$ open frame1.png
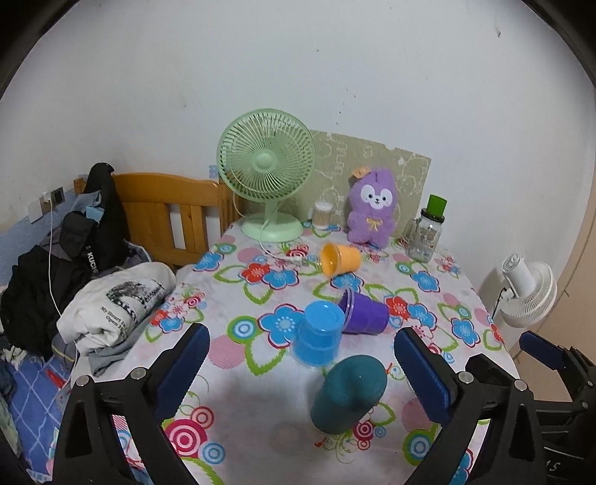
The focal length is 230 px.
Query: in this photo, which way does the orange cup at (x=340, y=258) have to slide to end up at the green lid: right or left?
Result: Right
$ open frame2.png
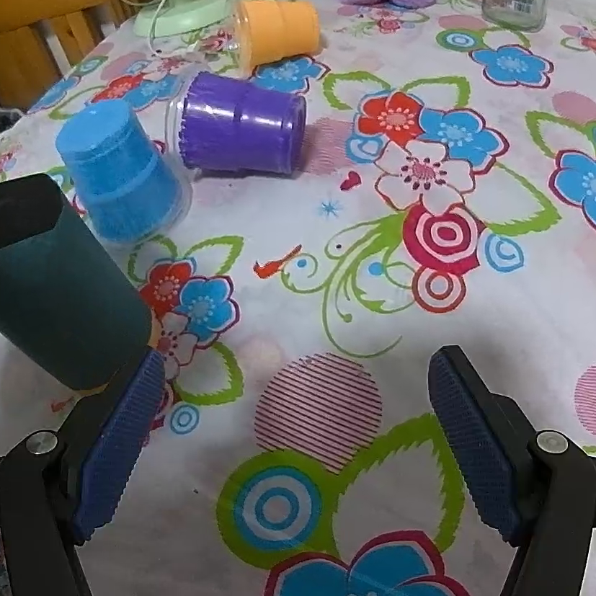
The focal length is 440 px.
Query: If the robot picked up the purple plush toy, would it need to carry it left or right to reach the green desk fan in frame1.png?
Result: Left
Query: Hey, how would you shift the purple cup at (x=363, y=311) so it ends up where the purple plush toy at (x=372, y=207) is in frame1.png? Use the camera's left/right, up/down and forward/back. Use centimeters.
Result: 10.3 cm to the right, 21.9 cm up, 26.1 cm forward
